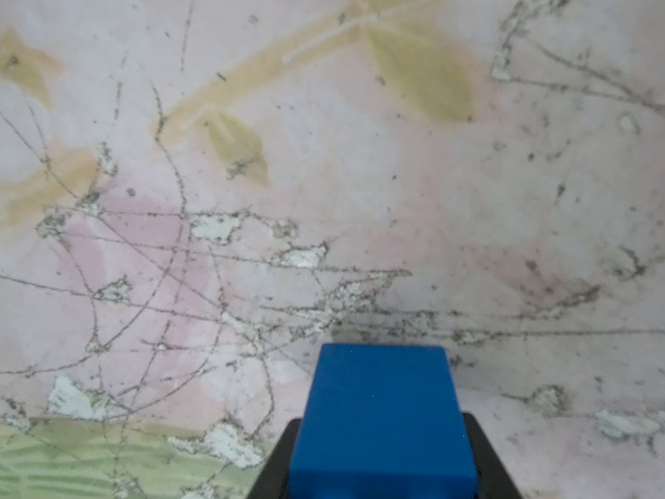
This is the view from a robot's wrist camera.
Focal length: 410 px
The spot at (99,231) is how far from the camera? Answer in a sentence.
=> The distance from the camera to the spot at (99,231) is 12.4 centimeters.
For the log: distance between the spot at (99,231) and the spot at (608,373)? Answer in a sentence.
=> The actual distance between the spot at (99,231) and the spot at (608,373) is close to 13.9 centimeters.
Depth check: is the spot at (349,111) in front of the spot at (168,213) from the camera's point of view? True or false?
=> True.
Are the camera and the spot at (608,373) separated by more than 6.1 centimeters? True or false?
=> True.
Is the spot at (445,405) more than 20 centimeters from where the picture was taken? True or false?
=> False.
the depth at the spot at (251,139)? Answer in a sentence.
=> The distance between the lens and the spot at (251,139) is 10.4 centimeters.
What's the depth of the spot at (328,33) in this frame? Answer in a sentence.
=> The spot at (328,33) sits 9.2 centimeters from the camera.
